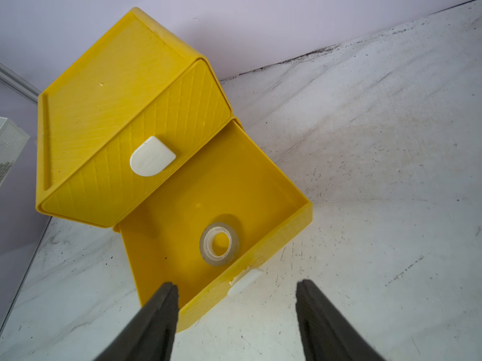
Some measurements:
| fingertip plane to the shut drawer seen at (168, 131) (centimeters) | 13 |
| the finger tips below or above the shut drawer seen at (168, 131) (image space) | below |
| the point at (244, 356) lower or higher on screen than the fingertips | lower |
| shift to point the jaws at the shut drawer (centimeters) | 7 to the left; 4 up |
